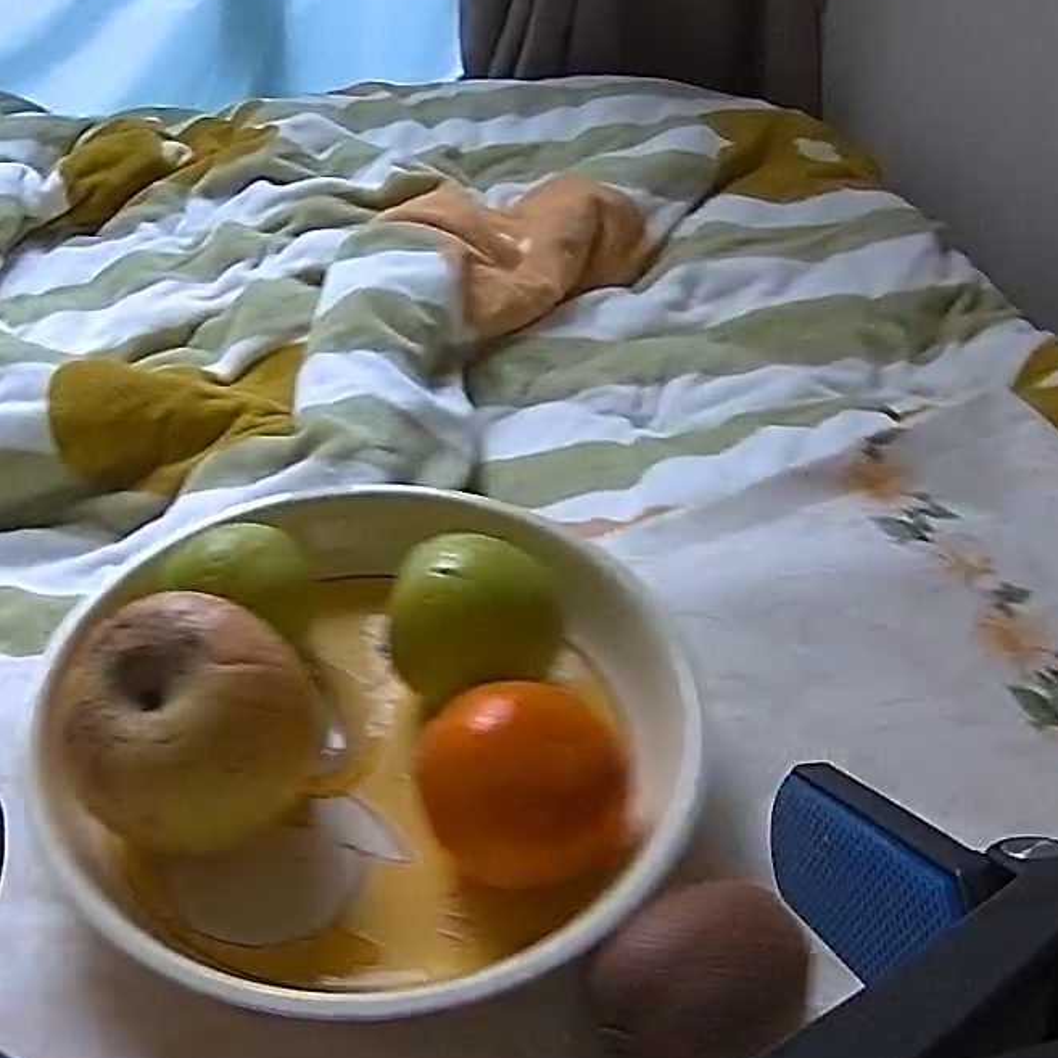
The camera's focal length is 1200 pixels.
**Suppose the image were accidentally flipped left-to-right. On which side of centre would the brown kiwi then be, left or right?**
left

**After rotating the image 180 degrees, is the brown kiwi on the right or left of the orange at 524,773?**
left

